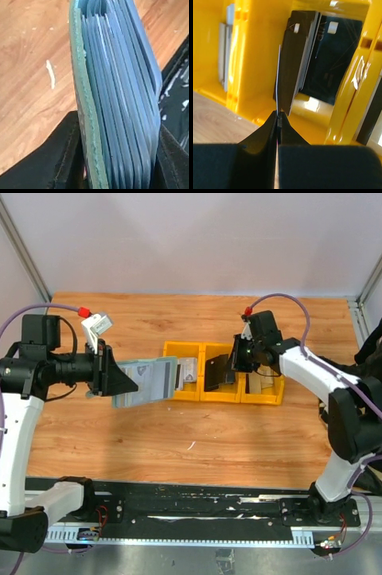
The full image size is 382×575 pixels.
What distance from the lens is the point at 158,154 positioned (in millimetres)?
110

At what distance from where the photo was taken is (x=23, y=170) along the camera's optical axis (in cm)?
9.7

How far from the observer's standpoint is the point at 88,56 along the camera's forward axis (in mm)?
112

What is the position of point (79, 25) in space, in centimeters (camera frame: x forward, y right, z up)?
(11.3, -0.4, 2.0)

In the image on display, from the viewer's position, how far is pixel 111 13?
0.389 ft

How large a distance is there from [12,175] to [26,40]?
1.238ft

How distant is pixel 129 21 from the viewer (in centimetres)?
12.2

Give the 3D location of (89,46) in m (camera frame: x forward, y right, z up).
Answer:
(0.113, -0.001, 0.014)

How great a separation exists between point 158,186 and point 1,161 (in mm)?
348

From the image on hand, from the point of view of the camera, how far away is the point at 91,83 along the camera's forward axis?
110mm

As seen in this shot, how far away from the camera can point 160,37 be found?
0.55 meters

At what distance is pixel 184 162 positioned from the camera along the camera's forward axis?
0.331 ft

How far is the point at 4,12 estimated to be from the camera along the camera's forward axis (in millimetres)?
450

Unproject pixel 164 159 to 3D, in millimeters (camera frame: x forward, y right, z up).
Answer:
(104, 19, -17)
